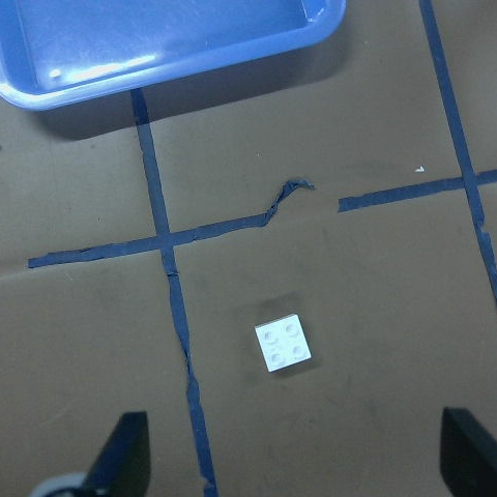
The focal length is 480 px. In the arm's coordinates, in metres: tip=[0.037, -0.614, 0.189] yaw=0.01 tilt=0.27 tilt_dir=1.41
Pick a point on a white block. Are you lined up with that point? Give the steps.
White block: pixel (281, 337)
Going straight down, the gripper lands at: (262, 373)
Error right in the picture ≈ 0.011 m
Error up in the picture ≈ 0.026 m
Picture right, in the arm's axes = (cos(yaw), sin(yaw)) = (cos(0.01), sin(0.01)) = (1.000, 0.010)
Picture up, in the arm's axes = (-sin(yaw), cos(yaw)) = (-0.010, 1.000)
Move = error right * picture right + error up * picture up = 0.011 * (1.000, 0.010) + 0.026 * (-0.010, 1.000) = (0.011, 0.026) m
Target = tip + move = (0.037, -0.614) + (0.011, 0.026) = (0.048, -0.588) m
Distance to move = sqrt(0.011^2 + 0.026^2) = 0.028 m
Lined up (within 0.02 m)? 0.028 >= 0.02, so no
